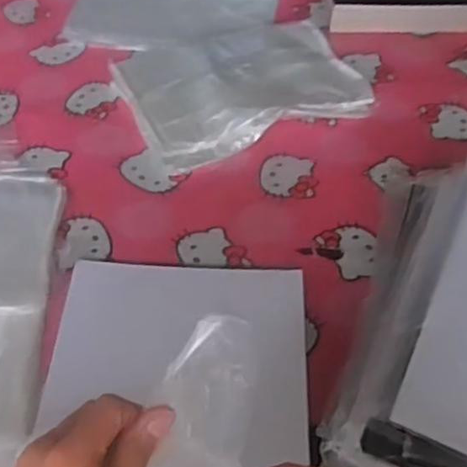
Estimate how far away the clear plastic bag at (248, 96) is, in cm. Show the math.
Opposite edges: (144, 143), (361, 74)
Actual span ≈ 31.9 cm
Apparent span = sqrt((361 - 144)^2 + (143 - 74)^2) = 228 px
Focal length ≈ 670 px
Distance from the camera = focal length * actual span / apparent span = 670 * 31.9 / 228 = 93.7 cm
